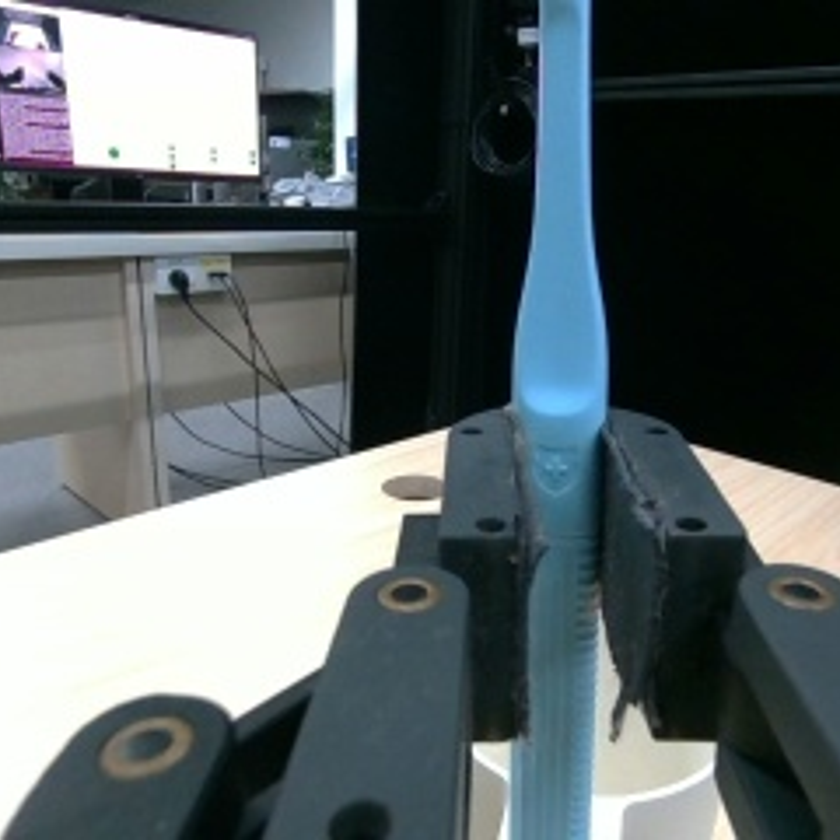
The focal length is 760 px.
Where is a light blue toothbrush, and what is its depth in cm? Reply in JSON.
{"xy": [561, 400], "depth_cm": 9.5}
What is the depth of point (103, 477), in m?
1.438
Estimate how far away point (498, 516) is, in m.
0.082
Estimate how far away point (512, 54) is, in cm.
124.5
